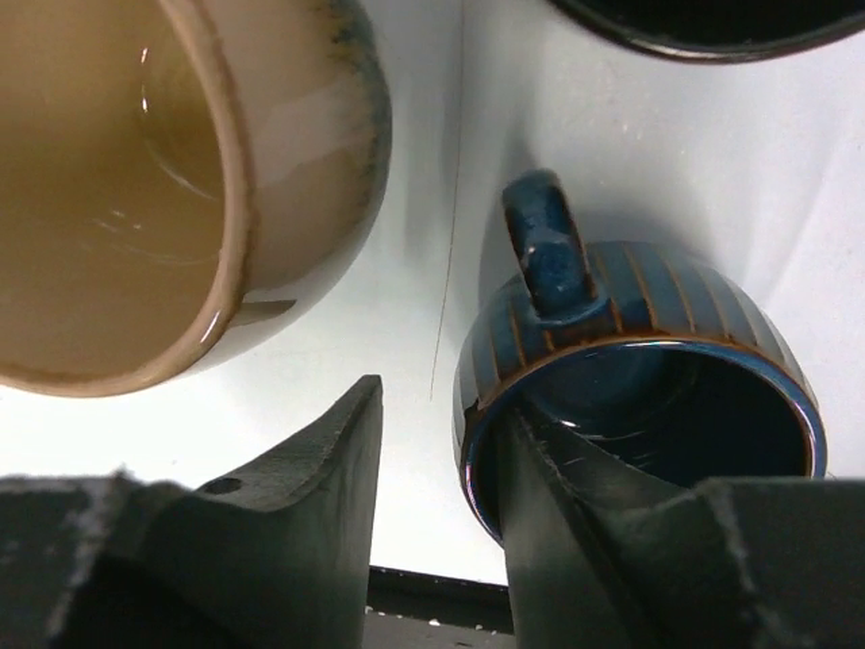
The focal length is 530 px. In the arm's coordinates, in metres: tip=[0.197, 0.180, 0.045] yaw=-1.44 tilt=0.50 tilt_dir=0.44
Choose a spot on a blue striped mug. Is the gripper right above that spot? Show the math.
Blue striped mug: at (626, 341)
Spot straight below the gripper: (449, 342)
Offset right in the picture: about 0.044 m
Offset up in the picture: about 0.033 m
Picture right, in the arm's axes = (cos(yaw), sin(yaw)) = (cos(-1.44), sin(-1.44)) = (0.130, -0.991)
Picture up, in the arm's axes = (-sin(yaw), cos(yaw)) = (0.991, 0.130)
Move = offset right * picture right + offset up * picture up = 0.044 * (0.130, -0.991) + 0.033 * (0.991, 0.130) = (0.038, -0.039) m
New position = tip + move = (0.197, 0.180) + (0.038, -0.039) = (0.235, 0.141) m
Length of the move = sqrt(0.038^2 + (-0.039)^2) = 0.054 m
Lined up (within 0.02 m)? 0.054 >= 0.02, so no
